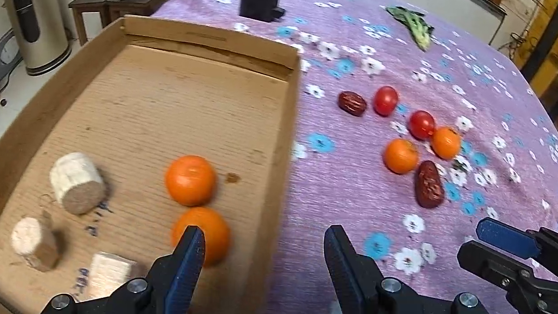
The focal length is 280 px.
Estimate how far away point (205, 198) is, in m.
0.173
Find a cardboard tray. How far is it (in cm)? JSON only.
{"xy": [154, 91], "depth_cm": 23.7}
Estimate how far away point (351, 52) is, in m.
0.312
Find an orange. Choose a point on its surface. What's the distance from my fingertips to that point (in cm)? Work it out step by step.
Where the fingertips would meet: pixel (263, 232), depth ~ 13.1 cm
Orange: pixel (188, 176), depth ~ 16.5 cm
Forward = object depth - fingertip depth = 16.5 - 13.1 = 3.4 cm
Right of the fingertips ~ -4.6 cm
Down from the fingertips ~ -2.5 cm
Distance = sqrt(forward**2 + right**2 + down**2) = sqrt(3.4**2 + (-4.6)**2 + (-2.5)**2) = 6.2 cm
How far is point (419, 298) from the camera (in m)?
0.066
